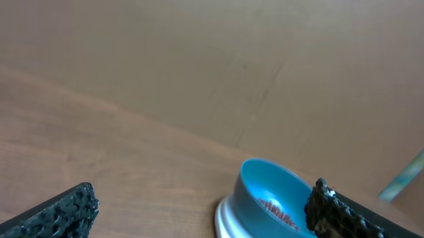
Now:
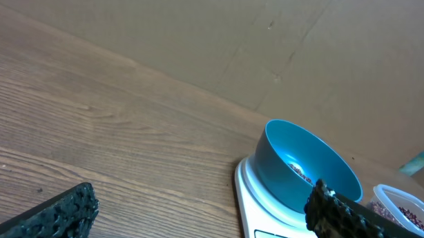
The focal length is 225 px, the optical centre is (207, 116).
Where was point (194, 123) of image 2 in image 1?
[174, 165]
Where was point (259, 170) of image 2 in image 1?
[237, 211]
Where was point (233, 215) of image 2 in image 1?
out of view
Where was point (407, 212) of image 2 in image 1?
out of view
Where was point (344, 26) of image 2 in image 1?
[308, 68]
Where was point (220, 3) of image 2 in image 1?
[196, 51]
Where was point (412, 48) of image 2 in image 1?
[369, 84]
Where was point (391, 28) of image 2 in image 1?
[349, 68]
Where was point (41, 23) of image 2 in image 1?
[24, 73]
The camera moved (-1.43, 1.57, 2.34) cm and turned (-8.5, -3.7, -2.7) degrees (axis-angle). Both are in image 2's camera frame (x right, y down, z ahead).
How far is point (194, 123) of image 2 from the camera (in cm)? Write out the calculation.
Match in image 1: (174, 165)
Lens distortion: small
Without the rotation = (174, 165) rotated by (8.5, 3.7, 2.7) degrees = (188, 129)
Parallax in x = 188 - 194 = -6 px, too small to triangulate
Depth ~ 46.7 cm
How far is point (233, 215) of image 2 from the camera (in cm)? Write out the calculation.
Match in image 1: out of view, so can't triangulate
Depth ~ 32.0 cm
